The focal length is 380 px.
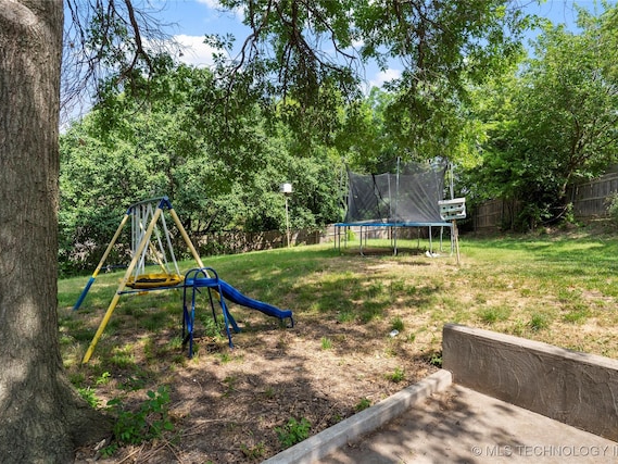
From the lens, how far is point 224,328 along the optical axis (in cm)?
388

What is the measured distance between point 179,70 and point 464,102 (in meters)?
4.28

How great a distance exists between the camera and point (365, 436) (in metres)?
2.02

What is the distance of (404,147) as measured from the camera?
5.97m

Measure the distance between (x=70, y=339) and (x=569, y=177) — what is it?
14.9 meters

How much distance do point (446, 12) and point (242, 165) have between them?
364 cm

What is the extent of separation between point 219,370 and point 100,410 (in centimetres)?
87

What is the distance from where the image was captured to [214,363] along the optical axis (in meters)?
3.01

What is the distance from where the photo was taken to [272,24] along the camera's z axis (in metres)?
5.41

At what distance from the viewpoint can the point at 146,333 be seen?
12.6 ft

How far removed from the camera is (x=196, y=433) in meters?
2.04

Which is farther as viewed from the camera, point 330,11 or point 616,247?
point 616,247

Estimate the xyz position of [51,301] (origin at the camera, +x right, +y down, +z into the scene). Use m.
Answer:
(-1.21, 0.33, 1.81)

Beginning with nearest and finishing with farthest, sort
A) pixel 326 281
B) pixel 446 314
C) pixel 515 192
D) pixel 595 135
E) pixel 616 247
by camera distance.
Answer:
pixel 446 314 → pixel 326 281 → pixel 616 247 → pixel 595 135 → pixel 515 192

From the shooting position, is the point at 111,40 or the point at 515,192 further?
the point at 515,192

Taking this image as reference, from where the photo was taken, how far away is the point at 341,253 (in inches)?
405

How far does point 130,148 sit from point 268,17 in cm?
1121

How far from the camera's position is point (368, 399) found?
7.82 ft

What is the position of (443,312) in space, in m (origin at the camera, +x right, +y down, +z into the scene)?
(1.47, 0.88, 4.05)

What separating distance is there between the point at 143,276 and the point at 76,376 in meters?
1.28

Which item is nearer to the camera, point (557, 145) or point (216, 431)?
point (216, 431)

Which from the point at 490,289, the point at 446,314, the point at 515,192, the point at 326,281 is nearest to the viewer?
the point at 446,314

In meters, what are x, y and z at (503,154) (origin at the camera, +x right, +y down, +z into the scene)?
(7.46, -2.96, 14.11)
